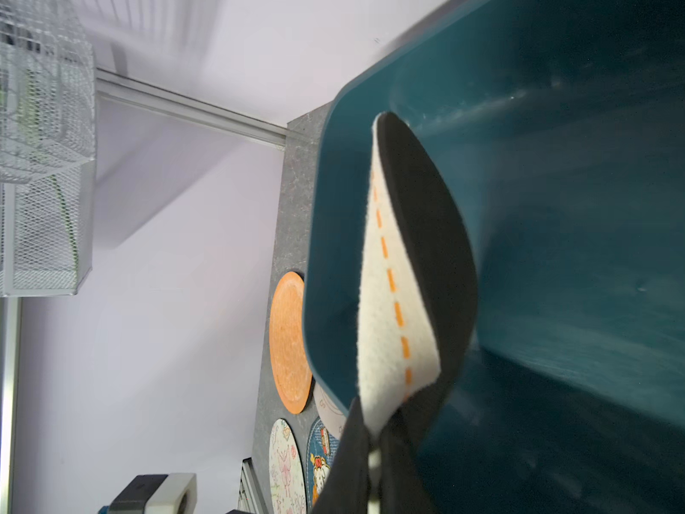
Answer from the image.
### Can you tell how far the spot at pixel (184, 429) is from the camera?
Approx. 652 millimetres.

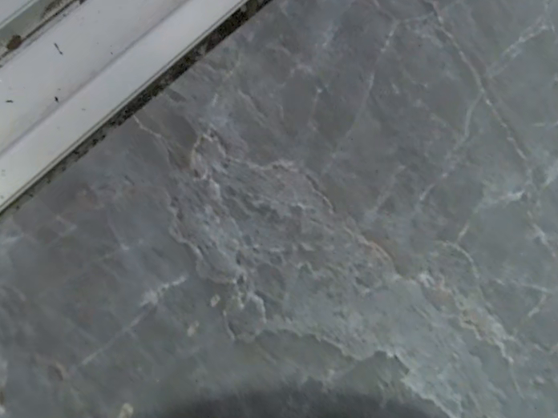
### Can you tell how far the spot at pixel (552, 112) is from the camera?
Approx. 170 millimetres.

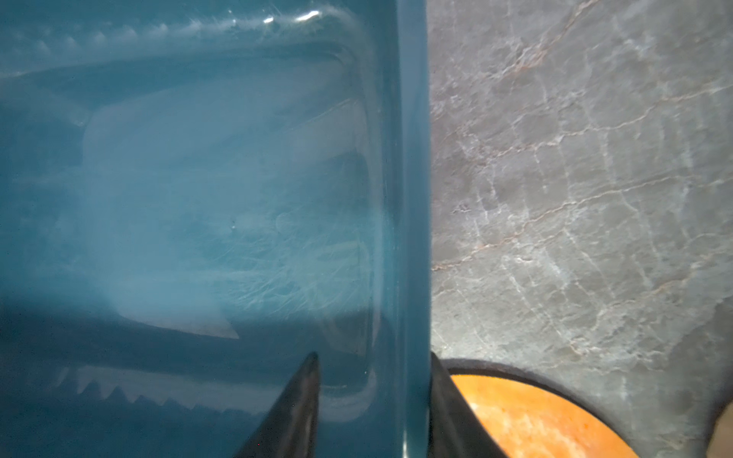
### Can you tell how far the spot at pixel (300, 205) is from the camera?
Approx. 144 millimetres.

